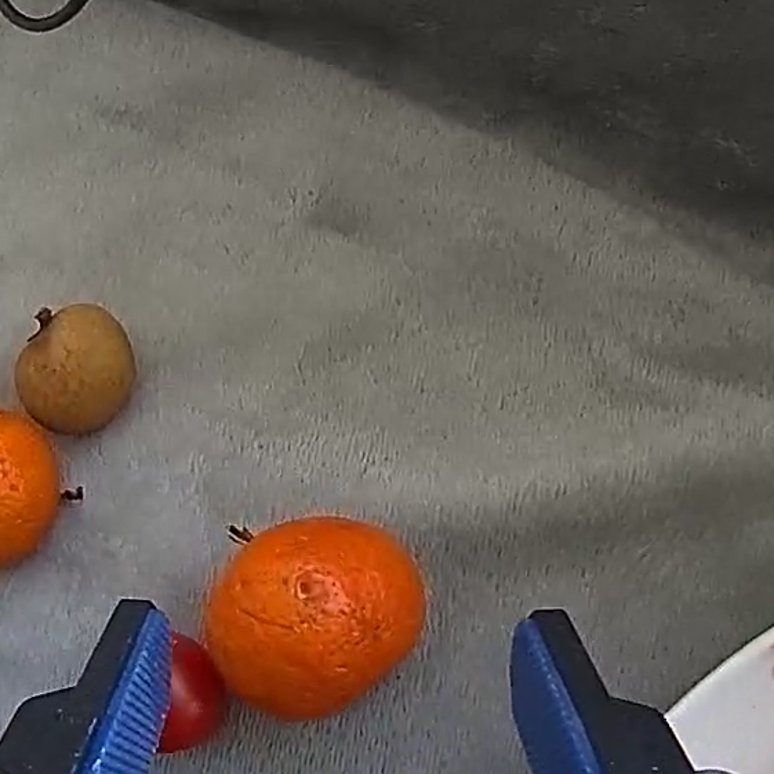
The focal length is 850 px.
Q1. If the small brown fruit near (x=77, y=364) and the large orange near (x=315, y=607) were swept leftward together in the camera's view, which of the small brown fruit near (x=77, y=364) or the large orange near (x=315, y=607) would be at the back, liable to be bumped from behind?
A1. the large orange

Q2. The small brown fruit near (x=77, y=364) would end up on which side, right or left, if the picture were turned through 180°?
A2. right

Q3. Which is safer from a crop that removes the bottom part of the photo, the small brown fruit near (x=77, y=364) or the large orange near (x=315, y=607)?
A3. the small brown fruit

